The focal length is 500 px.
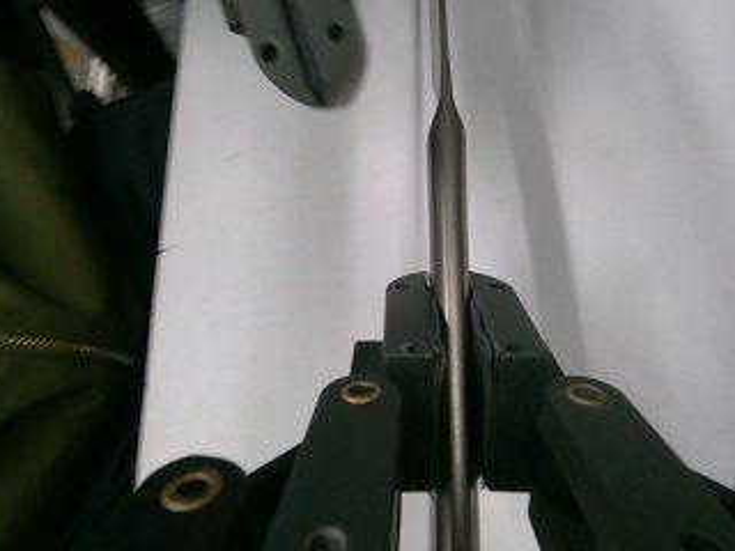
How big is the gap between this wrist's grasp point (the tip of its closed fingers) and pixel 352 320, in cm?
5.3

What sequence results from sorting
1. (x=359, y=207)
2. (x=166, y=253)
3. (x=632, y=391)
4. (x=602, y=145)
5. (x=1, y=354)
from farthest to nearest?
(x=1, y=354) → (x=166, y=253) → (x=359, y=207) → (x=602, y=145) → (x=632, y=391)

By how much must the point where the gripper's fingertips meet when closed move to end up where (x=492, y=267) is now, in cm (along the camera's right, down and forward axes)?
(2.3, -0.9, 3.8)

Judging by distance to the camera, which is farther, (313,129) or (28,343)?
(28,343)

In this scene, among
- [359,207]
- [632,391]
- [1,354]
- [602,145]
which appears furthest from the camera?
[1,354]

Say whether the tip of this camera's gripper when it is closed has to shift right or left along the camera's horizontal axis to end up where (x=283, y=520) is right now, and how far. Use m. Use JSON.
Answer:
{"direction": "left", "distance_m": 0.023}

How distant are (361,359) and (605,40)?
143 millimetres

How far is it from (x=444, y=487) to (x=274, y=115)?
16.3 centimetres

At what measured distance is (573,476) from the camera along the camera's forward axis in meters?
0.055

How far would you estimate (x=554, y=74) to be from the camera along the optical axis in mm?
162

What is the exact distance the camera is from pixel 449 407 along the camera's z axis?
82mm

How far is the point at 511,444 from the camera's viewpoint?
0.072 metres

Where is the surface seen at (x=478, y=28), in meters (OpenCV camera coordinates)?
(0.041, -0.090, 0.179)

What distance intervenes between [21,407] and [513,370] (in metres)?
0.237

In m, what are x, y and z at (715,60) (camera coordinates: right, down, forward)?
(0.105, -0.065, 0.145)

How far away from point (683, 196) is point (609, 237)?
23 millimetres

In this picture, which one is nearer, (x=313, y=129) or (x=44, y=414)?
(x=313, y=129)

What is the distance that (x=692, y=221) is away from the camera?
0.437 ft

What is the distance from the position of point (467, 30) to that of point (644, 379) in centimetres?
13.4

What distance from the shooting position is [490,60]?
0.173 metres

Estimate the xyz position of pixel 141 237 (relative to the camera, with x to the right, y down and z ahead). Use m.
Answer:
(-0.133, -0.022, 0.302)

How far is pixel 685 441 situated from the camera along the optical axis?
0.119 m

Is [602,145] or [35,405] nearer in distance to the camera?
[602,145]

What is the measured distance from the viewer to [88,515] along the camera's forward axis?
24.9 cm

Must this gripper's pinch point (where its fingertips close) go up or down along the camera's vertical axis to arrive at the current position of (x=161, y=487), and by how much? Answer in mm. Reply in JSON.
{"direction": "down", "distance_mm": 17}

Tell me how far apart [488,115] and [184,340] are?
132mm

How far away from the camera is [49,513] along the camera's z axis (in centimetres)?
24.0
